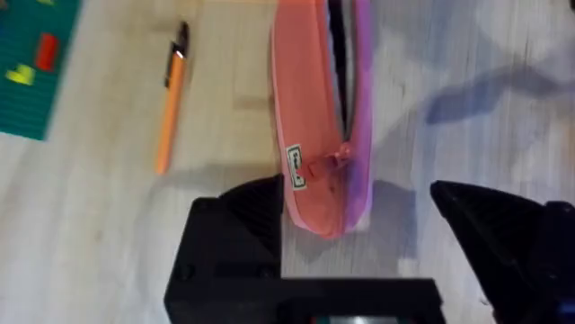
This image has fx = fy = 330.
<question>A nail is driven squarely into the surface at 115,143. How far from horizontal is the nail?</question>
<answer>90°</answer>
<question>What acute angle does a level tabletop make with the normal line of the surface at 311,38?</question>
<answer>33°</answer>
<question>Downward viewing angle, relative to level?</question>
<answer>84°</answer>
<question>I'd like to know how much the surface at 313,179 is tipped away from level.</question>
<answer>67°</answer>
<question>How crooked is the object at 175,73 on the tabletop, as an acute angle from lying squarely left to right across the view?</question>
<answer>82°</answer>
